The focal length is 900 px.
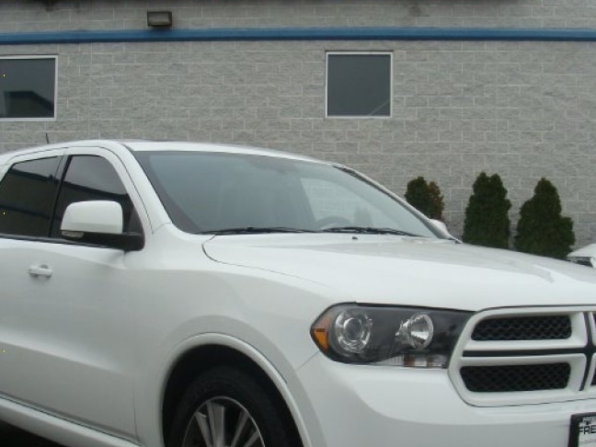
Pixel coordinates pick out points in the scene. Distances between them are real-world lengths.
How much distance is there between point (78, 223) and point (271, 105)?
11258mm

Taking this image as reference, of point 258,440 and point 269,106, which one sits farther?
point 269,106

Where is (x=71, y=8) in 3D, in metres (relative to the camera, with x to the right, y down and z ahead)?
(-3.86, -3.66, 15.35)

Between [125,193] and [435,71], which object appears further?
[435,71]

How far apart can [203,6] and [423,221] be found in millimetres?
11136

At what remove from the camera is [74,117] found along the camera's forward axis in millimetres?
15149

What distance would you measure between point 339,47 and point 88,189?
36.0 ft

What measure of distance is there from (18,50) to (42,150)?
37.0ft

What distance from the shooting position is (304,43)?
1487 centimetres

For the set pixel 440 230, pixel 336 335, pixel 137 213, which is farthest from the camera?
pixel 440 230

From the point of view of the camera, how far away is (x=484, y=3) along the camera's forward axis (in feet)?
48.7

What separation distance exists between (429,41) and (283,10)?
245 centimetres

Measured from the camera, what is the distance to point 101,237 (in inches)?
152

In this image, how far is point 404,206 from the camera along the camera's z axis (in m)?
4.99

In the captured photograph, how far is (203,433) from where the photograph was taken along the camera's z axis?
3.27m

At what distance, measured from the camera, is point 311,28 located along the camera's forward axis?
14880mm

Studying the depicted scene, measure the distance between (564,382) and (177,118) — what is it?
12.4 m

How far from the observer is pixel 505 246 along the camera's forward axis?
14041 millimetres

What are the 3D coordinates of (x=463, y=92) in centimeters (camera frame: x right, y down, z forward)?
(268, -212, 1470)

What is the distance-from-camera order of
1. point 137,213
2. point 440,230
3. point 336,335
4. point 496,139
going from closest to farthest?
point 336,335, point 137,213, point 440,230, point 496,139

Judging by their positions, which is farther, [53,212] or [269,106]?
[269,106]

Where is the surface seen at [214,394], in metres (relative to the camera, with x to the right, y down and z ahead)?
(-0.30, 0.61, 3.22)

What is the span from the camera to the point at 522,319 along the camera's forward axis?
9.96ft
